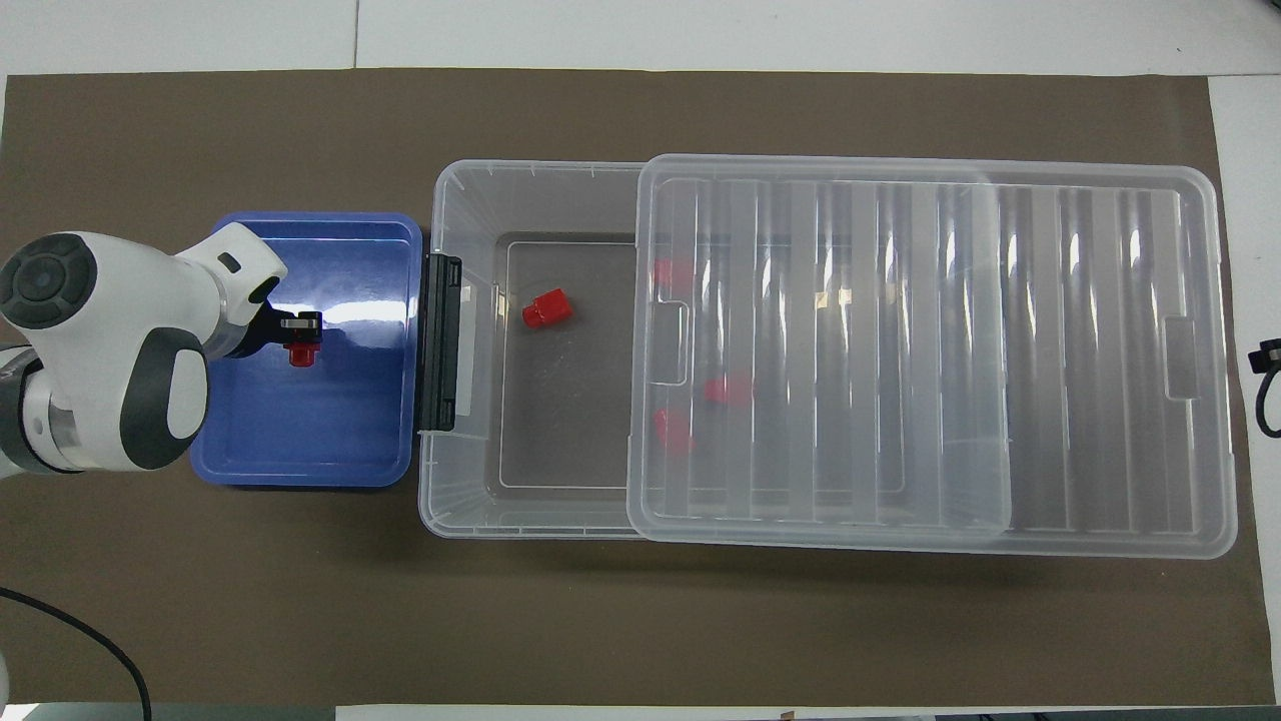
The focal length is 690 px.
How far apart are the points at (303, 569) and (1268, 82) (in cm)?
137.2
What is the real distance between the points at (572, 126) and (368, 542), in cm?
58.0
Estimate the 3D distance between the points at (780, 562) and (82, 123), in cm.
106.4
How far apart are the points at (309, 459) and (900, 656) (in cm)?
75.2
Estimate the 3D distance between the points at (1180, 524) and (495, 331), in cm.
75.2
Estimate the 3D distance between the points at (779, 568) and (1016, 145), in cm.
61.9
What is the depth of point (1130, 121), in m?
0.89
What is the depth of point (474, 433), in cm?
84.1
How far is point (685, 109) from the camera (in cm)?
89.1
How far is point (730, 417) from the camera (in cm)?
67.8
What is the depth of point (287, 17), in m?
0.92
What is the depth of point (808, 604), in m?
0.82
